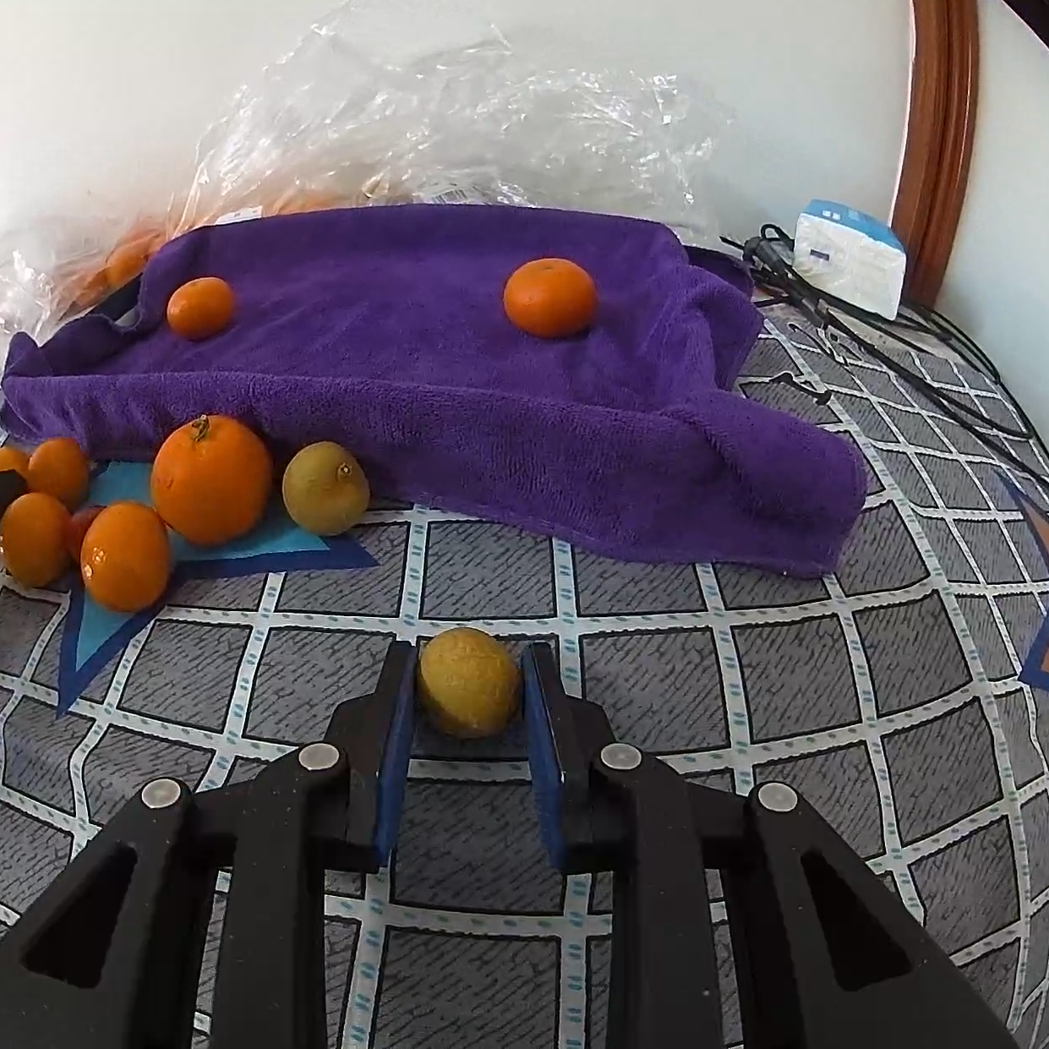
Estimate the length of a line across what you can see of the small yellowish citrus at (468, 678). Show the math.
True span ≈ 2.4 cm
Edges: (461, 737), (475, 629)
Span in pixels = √((475 − 461)² + (737 − 629)²) = 109 px
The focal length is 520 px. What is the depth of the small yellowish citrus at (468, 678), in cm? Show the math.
Distance = focal length × true span ÷ span in pixels = 520 × 2.4 ÷ 109 = 11.4 cm
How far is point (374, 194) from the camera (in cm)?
31.6
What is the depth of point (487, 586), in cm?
14.4
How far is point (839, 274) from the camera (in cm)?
27.1
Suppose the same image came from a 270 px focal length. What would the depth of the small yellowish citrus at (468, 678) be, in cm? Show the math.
Distance = focal length × true span ÷ span in pixels = 270 × 2.4 ÷ 109 = 5.9 cm
